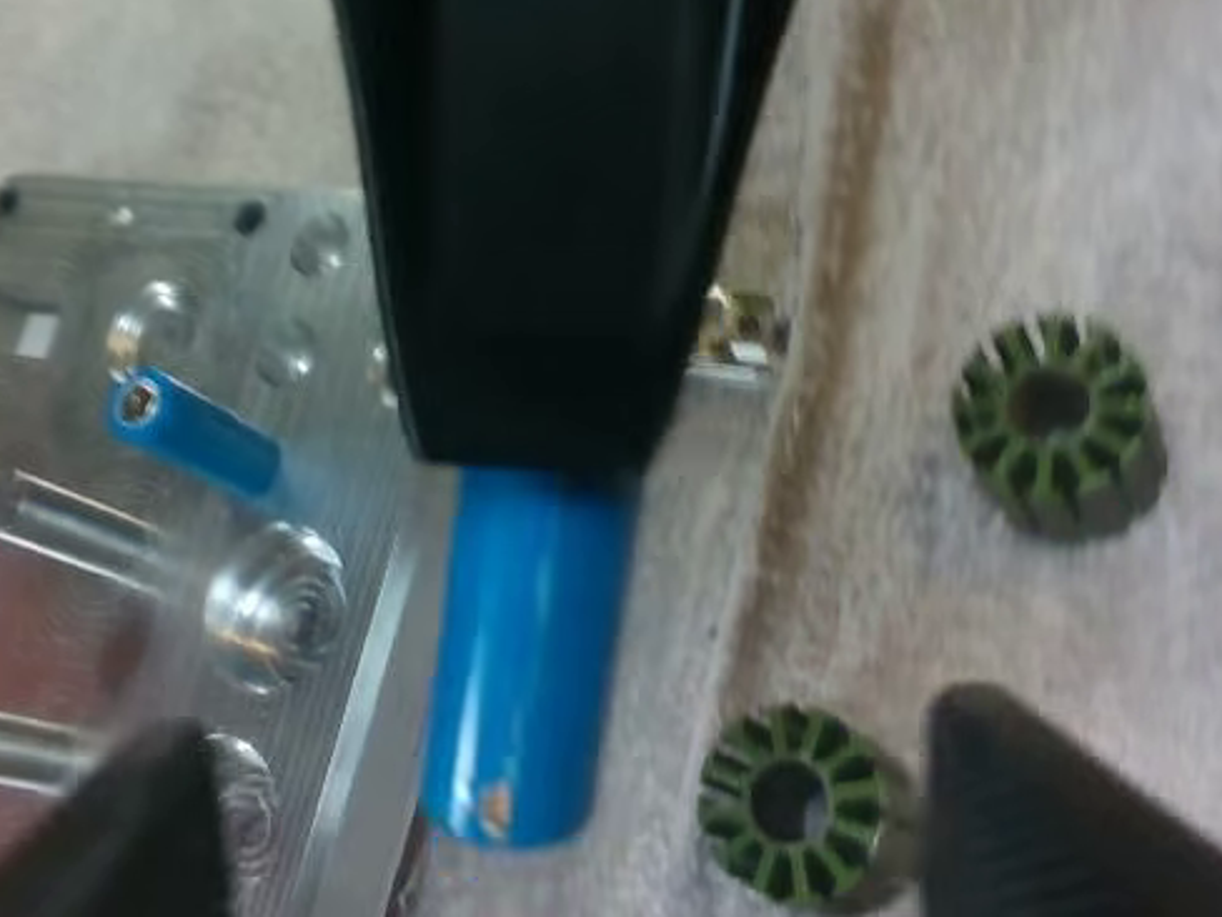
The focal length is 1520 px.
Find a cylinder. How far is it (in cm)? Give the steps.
Position in the image: (527, 677)
Opposite edges: (496, 845), (551, 476)
Size in pixels = √((551 - 496)² + (845 - 476)²) = 373 px
Actual size ≈ 3.6 cm
Depth = focal length · actual size / size in pixels = 1520 · 3.6 / 373 = 14.7 cm
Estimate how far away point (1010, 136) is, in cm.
38.5
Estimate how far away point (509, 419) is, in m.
0.128
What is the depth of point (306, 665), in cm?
35.6
